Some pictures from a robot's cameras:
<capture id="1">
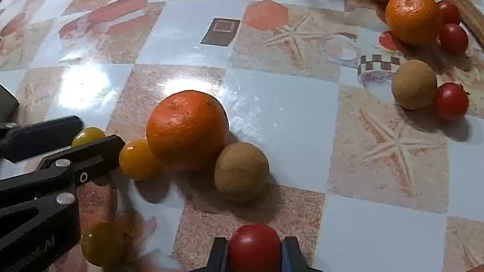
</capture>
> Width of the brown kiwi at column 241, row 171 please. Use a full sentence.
The true width of the brown kiwi at column 241, row 171 is 2.4 cm.
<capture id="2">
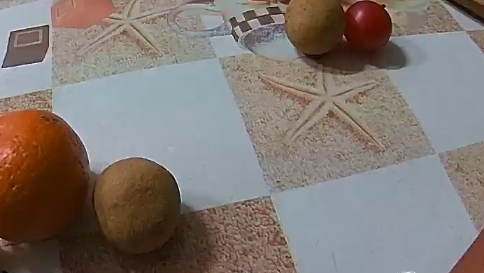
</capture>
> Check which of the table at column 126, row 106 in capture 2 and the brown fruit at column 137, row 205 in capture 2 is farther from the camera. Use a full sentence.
Between the table at column 126, row 106 in capture 2 and the brown fruit at column 137, row 205 in capture 2, the object deeper in the scene is the table.
